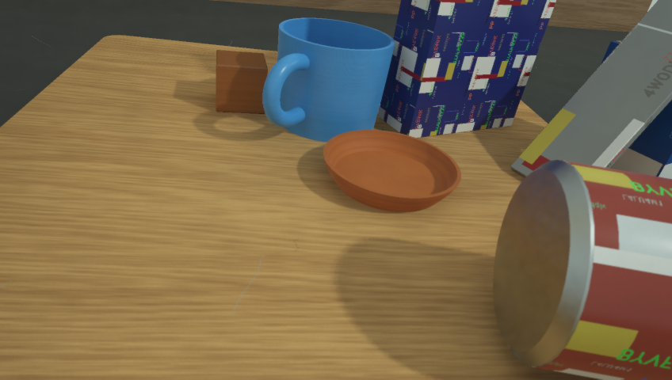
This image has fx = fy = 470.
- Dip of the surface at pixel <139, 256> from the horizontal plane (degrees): 0
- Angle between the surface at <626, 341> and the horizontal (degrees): 88
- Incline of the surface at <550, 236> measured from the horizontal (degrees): 90
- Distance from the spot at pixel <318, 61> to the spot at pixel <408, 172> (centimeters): 8.6
